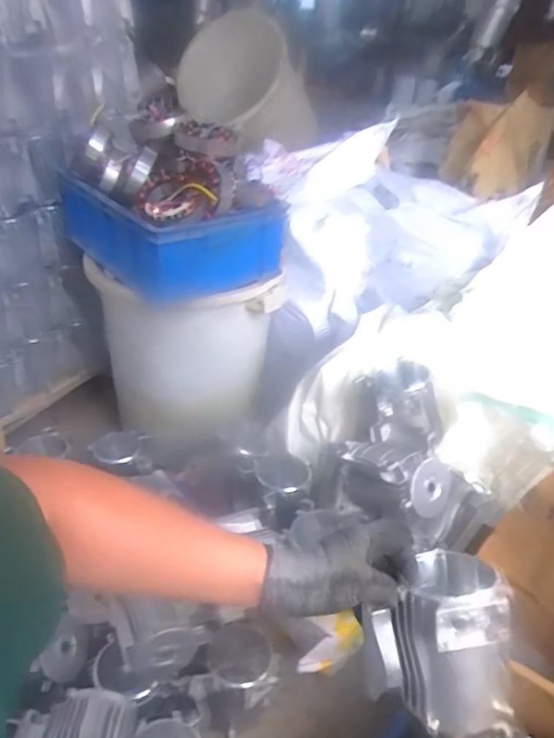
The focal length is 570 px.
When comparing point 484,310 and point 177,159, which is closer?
point 177,159

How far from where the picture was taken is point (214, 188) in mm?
920

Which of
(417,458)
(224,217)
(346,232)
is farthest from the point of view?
(346,232)

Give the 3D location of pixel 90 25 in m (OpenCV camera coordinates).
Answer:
(-0.303, -0.559, 0.935)

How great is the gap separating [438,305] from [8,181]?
90.0cm

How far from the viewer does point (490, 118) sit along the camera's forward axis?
2.01 m

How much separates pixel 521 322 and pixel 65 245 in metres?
0.96

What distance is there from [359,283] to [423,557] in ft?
2.51

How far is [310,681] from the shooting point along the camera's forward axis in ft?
2.95

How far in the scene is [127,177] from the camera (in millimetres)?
935

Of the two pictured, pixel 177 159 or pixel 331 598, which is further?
pixel 177 159

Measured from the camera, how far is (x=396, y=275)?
1.44 metres

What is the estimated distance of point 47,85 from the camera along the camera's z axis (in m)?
0.90

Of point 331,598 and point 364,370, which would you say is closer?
point 331,598

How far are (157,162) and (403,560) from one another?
28.26 inches

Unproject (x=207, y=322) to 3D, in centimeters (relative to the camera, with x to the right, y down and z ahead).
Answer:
(-12.3, -8.2, 101.5)

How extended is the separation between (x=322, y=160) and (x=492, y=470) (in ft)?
2.88

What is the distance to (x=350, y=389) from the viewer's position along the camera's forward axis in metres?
0.99

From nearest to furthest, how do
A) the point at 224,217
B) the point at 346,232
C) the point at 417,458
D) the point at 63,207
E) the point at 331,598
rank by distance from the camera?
the point at 331,598, the point at 417,458, the point at 224,217, the point at 63,207, the point at 346,232

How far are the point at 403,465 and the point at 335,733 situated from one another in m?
0.40

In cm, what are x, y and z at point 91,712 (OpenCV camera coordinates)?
(-20.8, 38.7, 64.6)

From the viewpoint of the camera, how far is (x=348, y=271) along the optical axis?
1.24 meters

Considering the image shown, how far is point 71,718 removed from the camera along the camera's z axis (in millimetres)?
644
